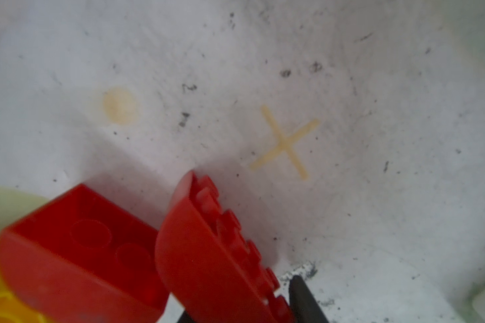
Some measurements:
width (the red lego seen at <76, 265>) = 4.7cm
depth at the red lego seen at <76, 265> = 6.3cm
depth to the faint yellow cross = 9.0cm
